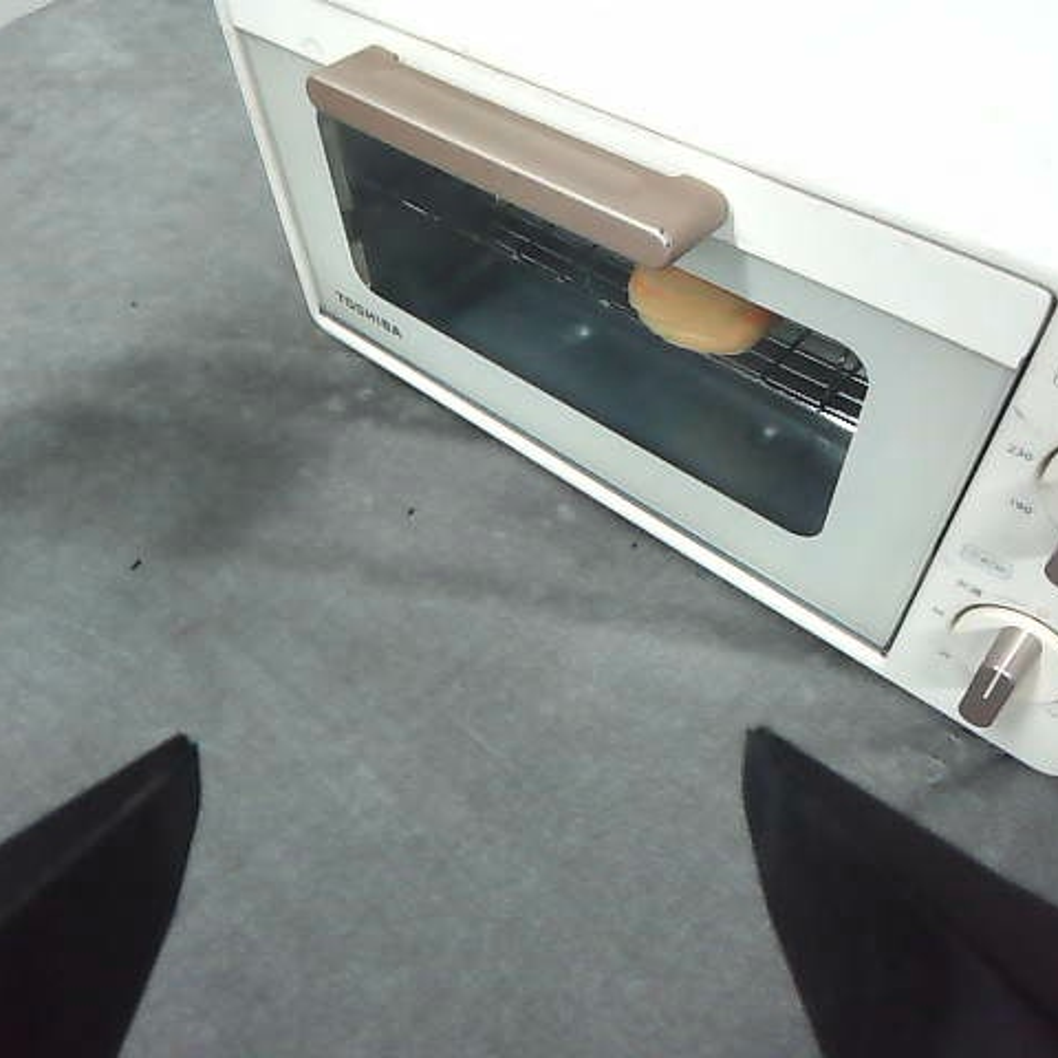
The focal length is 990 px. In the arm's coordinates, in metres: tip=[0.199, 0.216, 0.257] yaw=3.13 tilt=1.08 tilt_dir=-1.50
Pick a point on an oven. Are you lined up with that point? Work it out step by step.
Oven: at (739, 285)
Where the gripper would land if lowered straight down: below the image
Error right in the image ≈ 0.064 m
Error up in the image ≈ 0.174 m
Image right, in the arm's axes = (cos(yaw), sin(yaw)) = (cos(3.13), sin(3.13)) = (-1.000, 0.012)
Image up, in the arm's axes = (-sin(yaw), cos(yaw)) = (-0.012, -1.000)
Move = error right × image right + error up × image up = 0.064 × (-1.000, 0.012) + 0.174 × (-0.012, -1.000) = (-0.066, -0.173) m
Target = tip + move = (0.199, 0.216) + (-0.066, -0.173) = (0.133, 0.043) m
Length of the move = √((-0.066)² + (-0.173)²) = 0.185 m
Lined up (within 0.02 m)? 0.185 ≥ 0.02, so no
